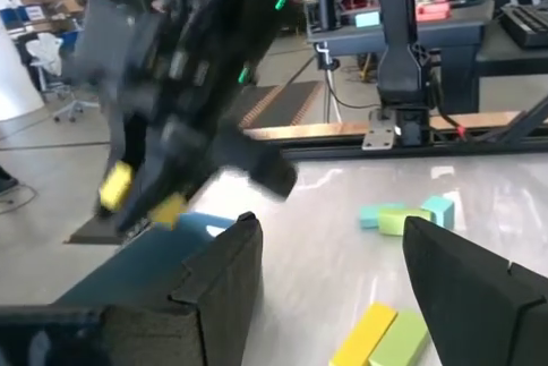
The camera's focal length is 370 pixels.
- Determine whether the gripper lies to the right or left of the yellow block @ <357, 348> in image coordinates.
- left
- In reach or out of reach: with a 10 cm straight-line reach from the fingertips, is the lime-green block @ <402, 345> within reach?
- no
